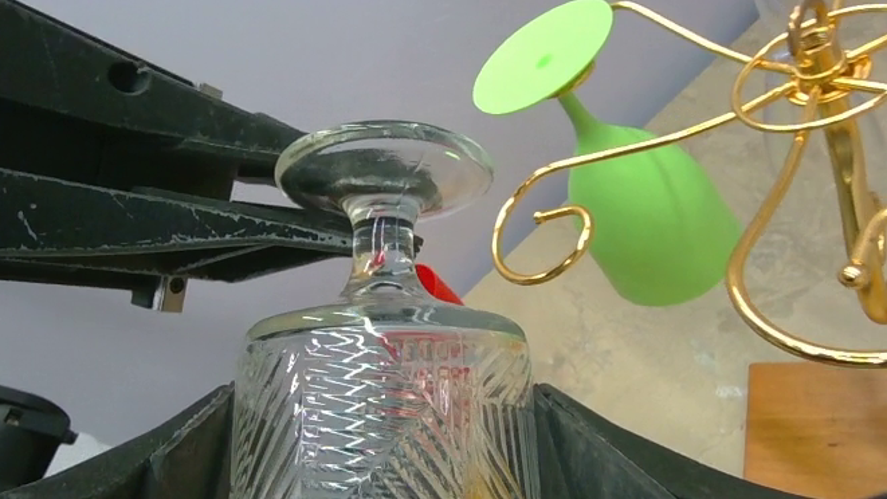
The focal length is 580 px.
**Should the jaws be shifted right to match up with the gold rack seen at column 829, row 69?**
Yes.

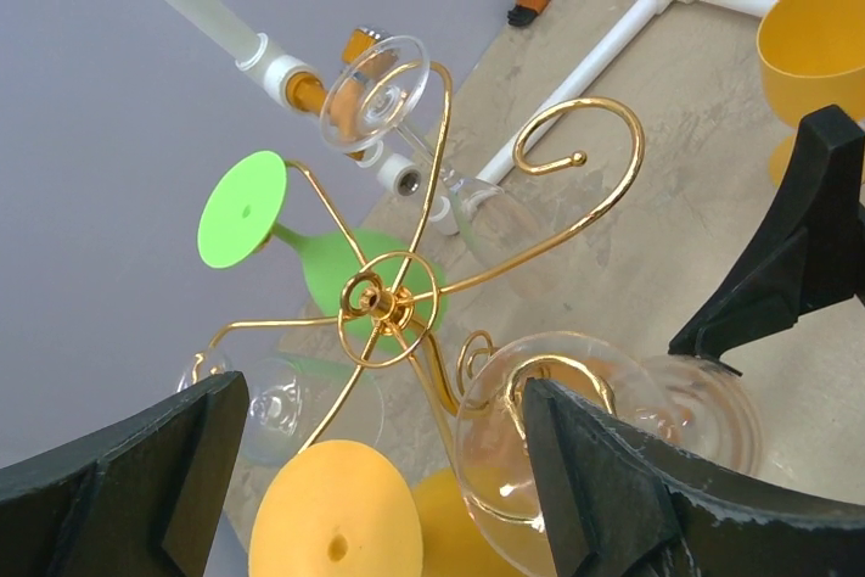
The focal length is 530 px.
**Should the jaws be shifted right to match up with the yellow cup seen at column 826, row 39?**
Yes.

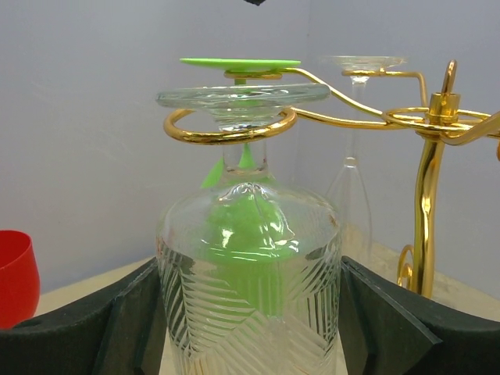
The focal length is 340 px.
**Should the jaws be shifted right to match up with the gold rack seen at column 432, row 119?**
Yes.

